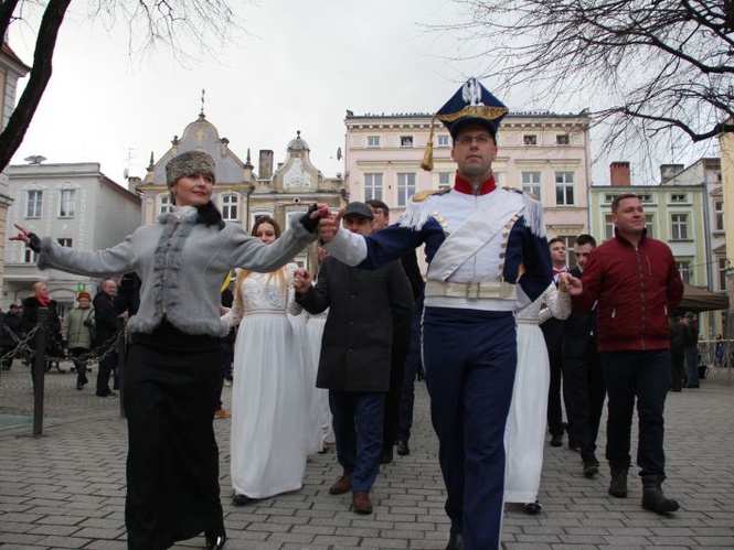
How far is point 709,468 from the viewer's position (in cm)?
597

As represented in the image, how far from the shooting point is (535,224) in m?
3.48

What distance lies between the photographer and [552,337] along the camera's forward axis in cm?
680

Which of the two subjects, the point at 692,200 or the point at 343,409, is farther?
the point at 692,200

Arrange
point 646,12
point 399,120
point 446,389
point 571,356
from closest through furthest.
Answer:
point 446,389
point 571,356
point 646,12
point 399,120

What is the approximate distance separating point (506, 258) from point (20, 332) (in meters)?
16.2

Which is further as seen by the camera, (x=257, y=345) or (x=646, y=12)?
(x=646, y=12)

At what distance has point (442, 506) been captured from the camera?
183 inches

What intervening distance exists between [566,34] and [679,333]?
911 cm

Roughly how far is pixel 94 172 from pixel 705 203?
140 ft

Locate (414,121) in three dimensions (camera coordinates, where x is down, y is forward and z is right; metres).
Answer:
(-10.05, 42.29, 3.11)

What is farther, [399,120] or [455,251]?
[399,120]

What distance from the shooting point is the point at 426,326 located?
3452 mm

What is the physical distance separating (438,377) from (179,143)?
44.4 meters

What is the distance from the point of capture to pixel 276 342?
5205 millimetres

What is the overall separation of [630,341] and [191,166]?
339 centimetres

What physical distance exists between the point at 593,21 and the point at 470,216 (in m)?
7.54

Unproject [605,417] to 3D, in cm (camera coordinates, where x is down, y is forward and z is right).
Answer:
(214, 965, 358)

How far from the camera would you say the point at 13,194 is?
44.5 metres

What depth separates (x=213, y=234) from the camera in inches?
141

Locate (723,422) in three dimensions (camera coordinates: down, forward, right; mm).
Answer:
(2171, 9400, 5233)

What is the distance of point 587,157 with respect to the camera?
4131 cm

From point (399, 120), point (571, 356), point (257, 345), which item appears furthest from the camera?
point (399, 120)
